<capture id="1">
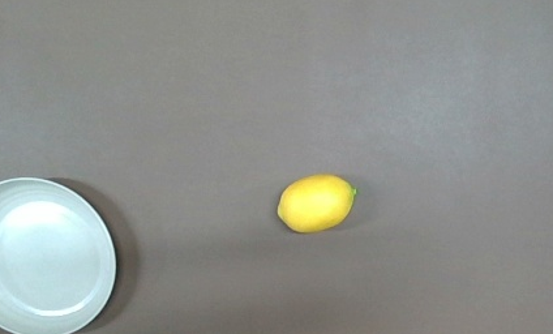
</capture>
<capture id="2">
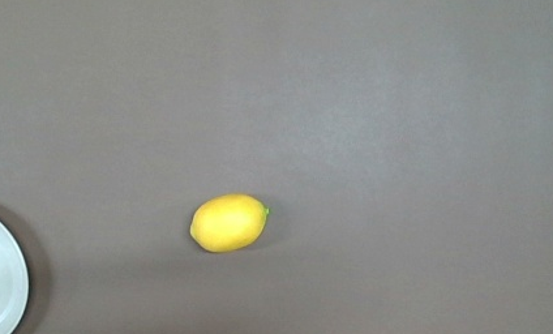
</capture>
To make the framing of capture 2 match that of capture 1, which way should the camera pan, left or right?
left

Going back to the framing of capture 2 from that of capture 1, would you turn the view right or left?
right

